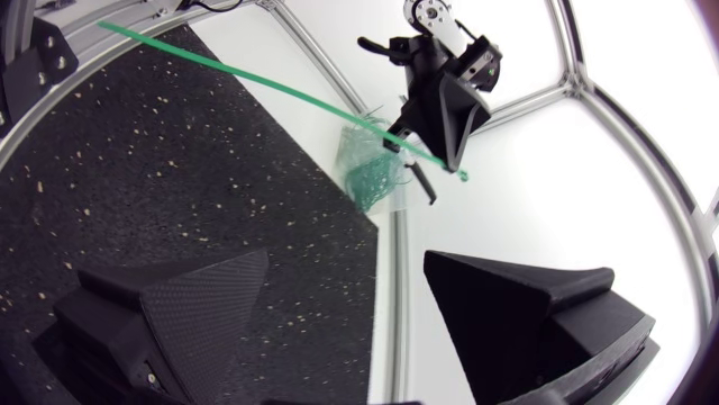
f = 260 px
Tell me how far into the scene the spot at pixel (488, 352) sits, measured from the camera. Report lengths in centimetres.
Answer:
It's 5.3 centimetres away.
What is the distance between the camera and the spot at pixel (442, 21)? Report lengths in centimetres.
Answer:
The camera is 21.4 centimetres from the spot at pixel (442, 21).
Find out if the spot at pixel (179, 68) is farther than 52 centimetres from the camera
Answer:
No.
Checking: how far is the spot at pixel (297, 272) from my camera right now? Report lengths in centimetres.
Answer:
34.2 centimetres from the camera.
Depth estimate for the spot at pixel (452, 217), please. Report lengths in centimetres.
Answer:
Around 65.4 centimetres.
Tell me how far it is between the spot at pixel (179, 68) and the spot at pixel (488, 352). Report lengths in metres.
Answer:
Approximately 0.410 metres.
